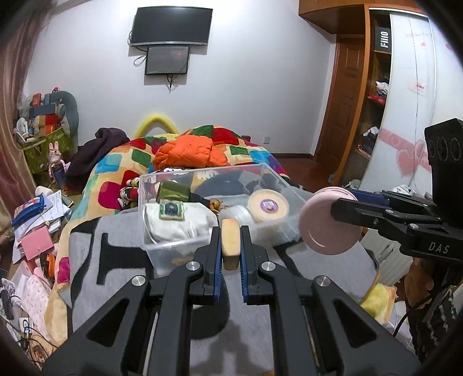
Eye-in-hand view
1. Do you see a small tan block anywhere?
Yes
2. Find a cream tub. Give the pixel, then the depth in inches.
x=269, y=207, 11 inches
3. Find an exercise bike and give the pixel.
I'd need a view that shows the exercise bike, and this one doesn't.
